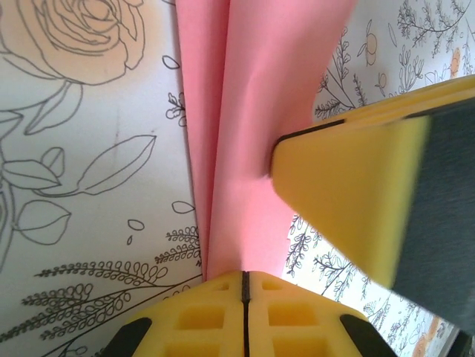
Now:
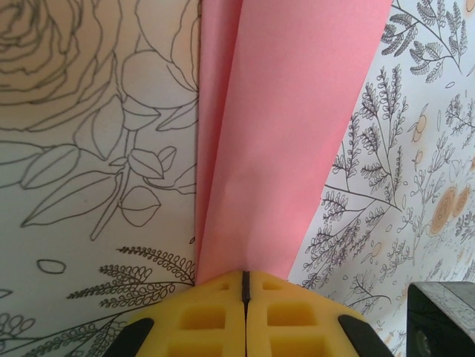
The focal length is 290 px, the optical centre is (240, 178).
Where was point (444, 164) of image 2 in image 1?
[416, 80]
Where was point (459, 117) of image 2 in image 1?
[416, 25]
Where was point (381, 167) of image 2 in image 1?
[340, 103]
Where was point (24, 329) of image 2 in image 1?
out of view
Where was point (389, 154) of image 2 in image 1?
[343, 86]
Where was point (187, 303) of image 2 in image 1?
on the gripper
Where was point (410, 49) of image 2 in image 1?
out of view
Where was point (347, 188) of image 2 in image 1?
hidden
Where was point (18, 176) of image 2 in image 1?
out of view
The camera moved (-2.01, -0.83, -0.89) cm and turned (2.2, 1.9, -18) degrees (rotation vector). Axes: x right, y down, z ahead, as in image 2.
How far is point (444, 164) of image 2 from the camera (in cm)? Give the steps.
Match in image 1: (416, 80)
Lens distortion: small
Without the rotation = (416, 80) rotated by (-2.2, -1.9, 18) degrees = (421, 150)
Disparity in x = 421 - 444 = -23 px
Pixels from centre = 421 - 240 = 181 px
Depth = (focal length · move right - pixels from centre · move ahead) / disparity = (290 · (-2.01) - 181 · (-0.89)) / (-23) = (-582.9 - (-161.09)) / (-23) = -421.81 / (-23) = 18.3 cm
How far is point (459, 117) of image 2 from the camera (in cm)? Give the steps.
Match in image 1: (416, 25)
Lens distortion: small
Without the rotation = (416, 25) rotated by (-2.2, -1.9, 18) degrees = (436, 99)
Disparity in x = 436 - 459 = -23 px
Pixels from centre = 436 - 240 = 196 px
Depth = (focal length · move right - pixels from centre · move ahead) / disparity = (290 · (-2.01) - 196 · (-0.89)) / (-23) = (-582.9 - (-174.44)) / (-23) = -408.46 / (-23) = 17.8 cm
